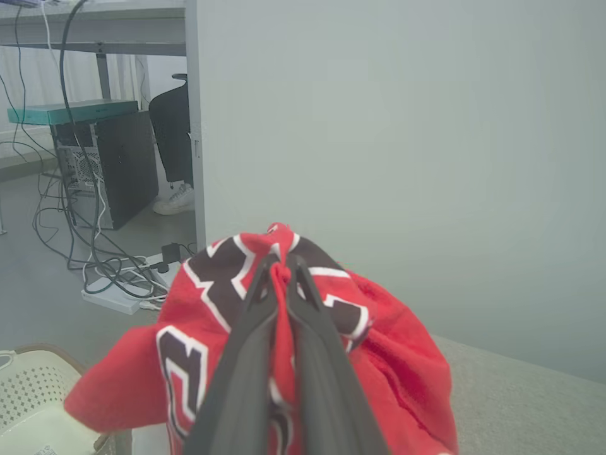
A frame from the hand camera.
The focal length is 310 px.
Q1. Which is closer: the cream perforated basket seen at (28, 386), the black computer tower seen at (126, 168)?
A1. The cream perforated basket

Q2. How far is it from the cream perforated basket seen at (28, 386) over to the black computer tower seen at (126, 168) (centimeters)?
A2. 97.4 centimeters

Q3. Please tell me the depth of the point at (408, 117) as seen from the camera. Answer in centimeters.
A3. 53.7 centimeters

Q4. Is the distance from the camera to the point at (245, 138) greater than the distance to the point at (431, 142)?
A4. Yes

